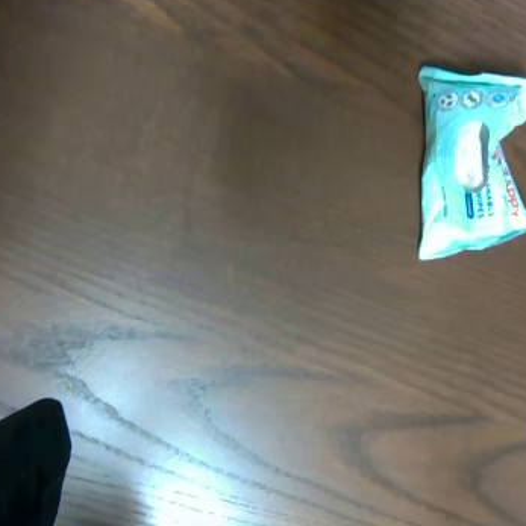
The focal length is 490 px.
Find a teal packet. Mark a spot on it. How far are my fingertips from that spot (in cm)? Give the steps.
Where the fingertips would meet: pixel (298, 428), depth ≈ 9.5 cm
Teal packet: pixel (476, 216), depth ≈ 33.5 cm
Forward = object depth − fingertip depth = 33.5 − 9.5 = 24.0 cm
Right of the fingertips ≈ 11.9 cm
Down from the fingertips ≈ -6.0 cm
Total distance = √(forward² + right² + down²) = √(24.0² + 11.9² + (-6.0)²) = 27.5 cm
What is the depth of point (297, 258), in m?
0.328
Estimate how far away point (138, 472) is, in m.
0.312
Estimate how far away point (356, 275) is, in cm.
33.5
